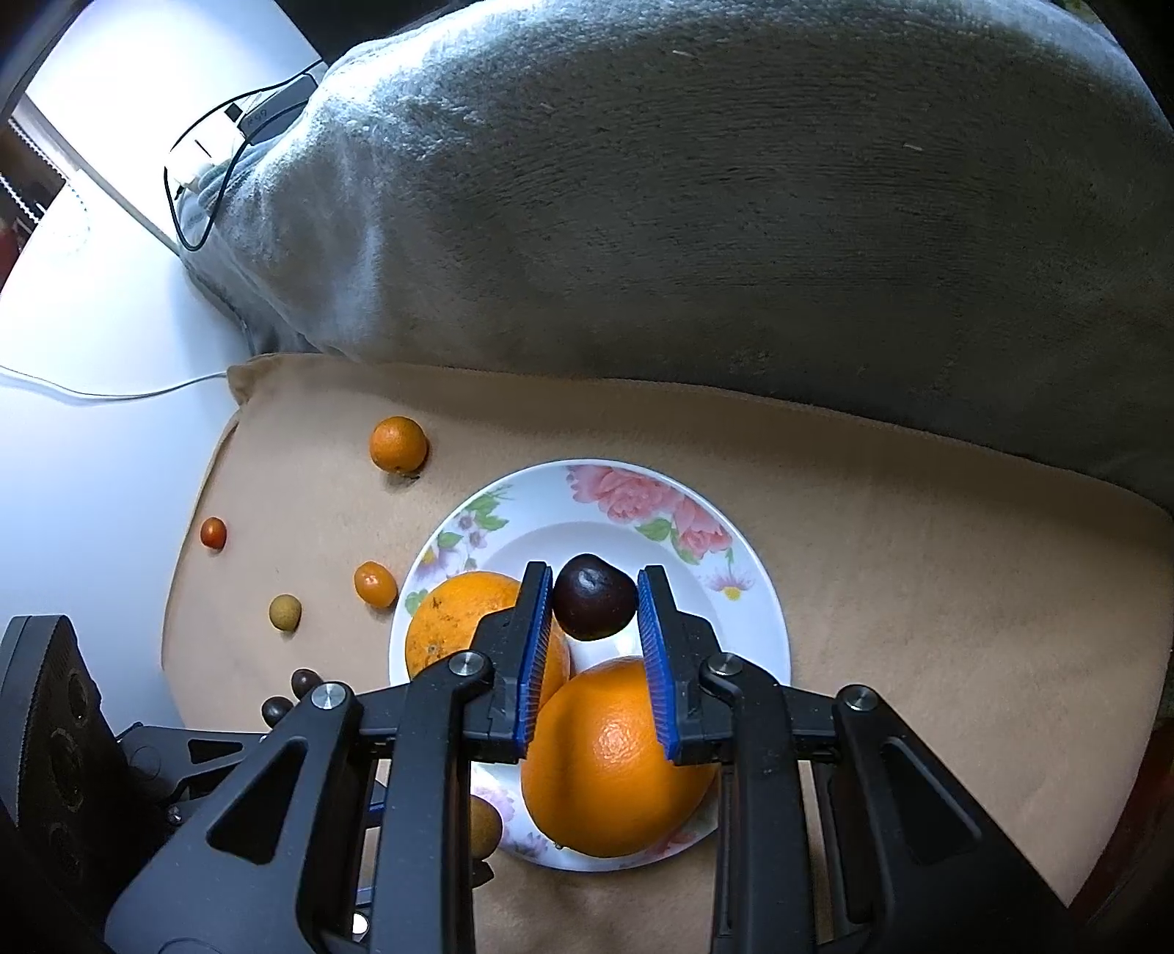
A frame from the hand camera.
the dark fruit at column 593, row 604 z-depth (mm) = 112
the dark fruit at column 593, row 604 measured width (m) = 0.022
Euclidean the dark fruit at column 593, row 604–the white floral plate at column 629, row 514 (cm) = 7.8
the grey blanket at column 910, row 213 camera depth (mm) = 79
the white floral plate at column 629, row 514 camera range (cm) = 18.7
